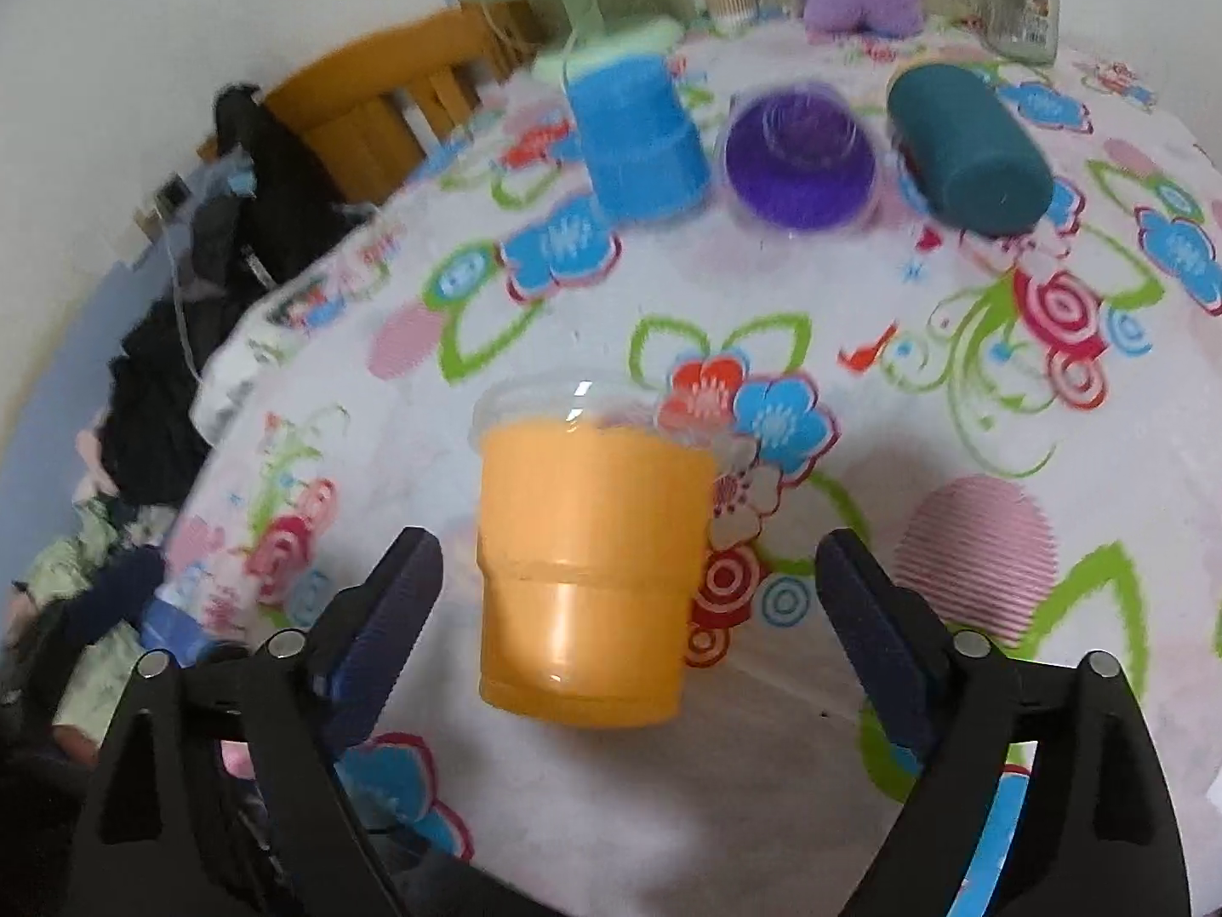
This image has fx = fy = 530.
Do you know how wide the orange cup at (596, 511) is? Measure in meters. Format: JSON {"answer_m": 0.055}
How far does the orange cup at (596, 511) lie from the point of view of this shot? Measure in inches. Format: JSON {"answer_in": 4.4}
